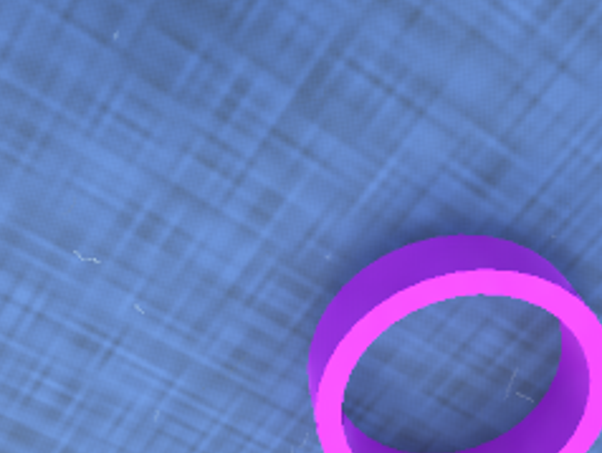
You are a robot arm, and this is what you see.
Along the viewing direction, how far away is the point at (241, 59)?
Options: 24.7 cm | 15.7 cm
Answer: 24.7 cm
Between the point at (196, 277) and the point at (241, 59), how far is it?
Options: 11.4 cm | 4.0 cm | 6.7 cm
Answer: 6.7 cm
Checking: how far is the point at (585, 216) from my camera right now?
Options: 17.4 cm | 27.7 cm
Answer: 27.7 cm
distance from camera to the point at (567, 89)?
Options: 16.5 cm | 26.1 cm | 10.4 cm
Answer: 26.1 cm
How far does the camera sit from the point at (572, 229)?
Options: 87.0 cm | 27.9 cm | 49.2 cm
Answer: 27.9 cm
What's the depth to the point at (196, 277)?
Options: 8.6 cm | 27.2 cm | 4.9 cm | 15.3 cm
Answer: 27.2 cm
